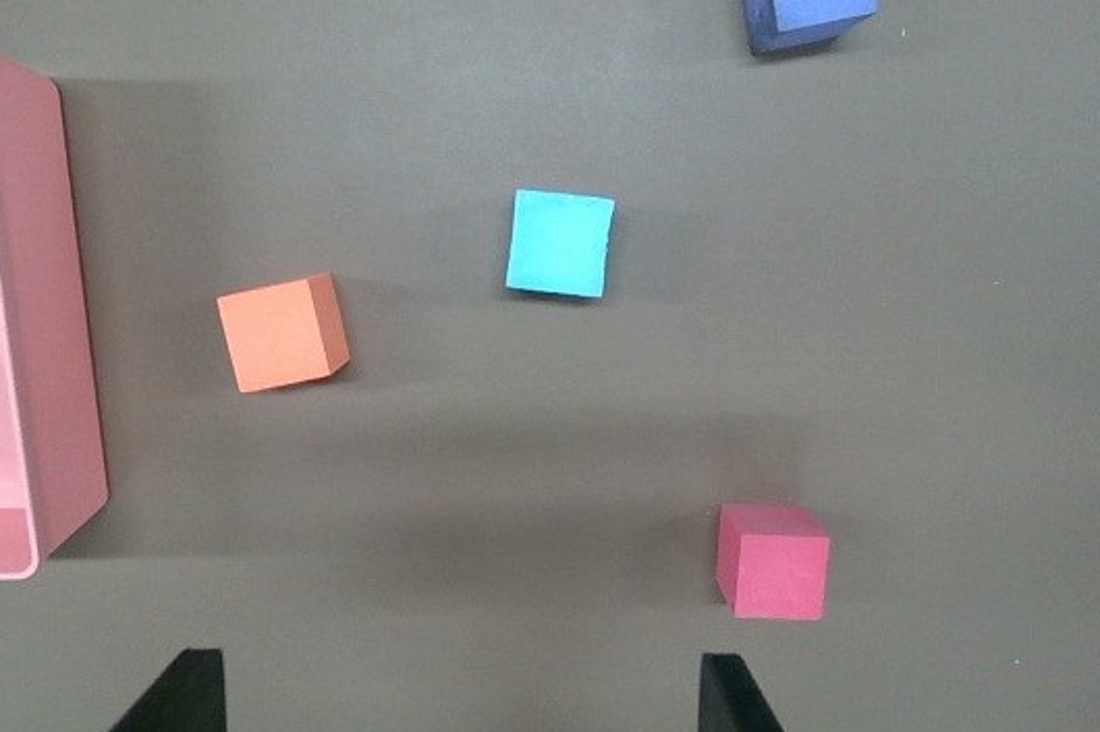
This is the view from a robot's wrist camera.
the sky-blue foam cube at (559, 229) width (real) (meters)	0.060
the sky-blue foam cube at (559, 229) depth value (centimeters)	49.2
